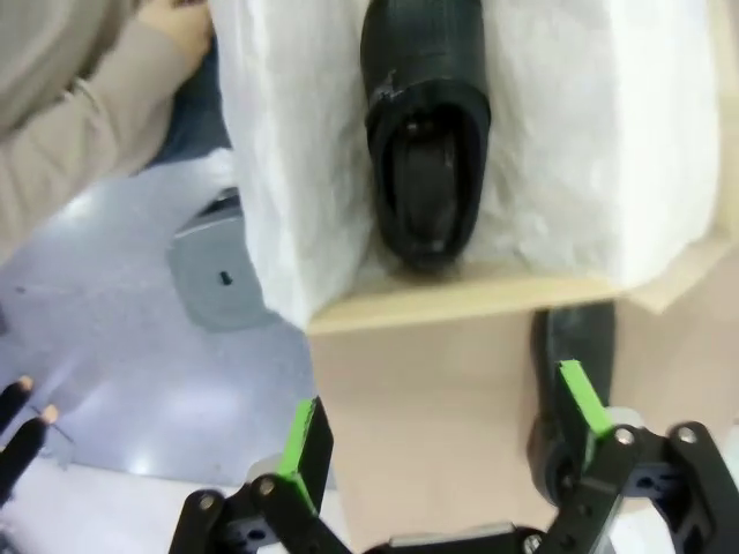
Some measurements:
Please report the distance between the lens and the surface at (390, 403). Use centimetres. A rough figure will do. 42 centimetres.
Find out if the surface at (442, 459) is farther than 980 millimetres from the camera Nope.
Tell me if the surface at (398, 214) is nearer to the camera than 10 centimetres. Nope.
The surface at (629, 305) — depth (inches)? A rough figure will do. 15 inches.
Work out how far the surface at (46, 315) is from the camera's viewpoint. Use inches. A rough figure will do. 57 inches.
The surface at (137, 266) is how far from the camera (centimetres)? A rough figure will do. 136 centimetres.
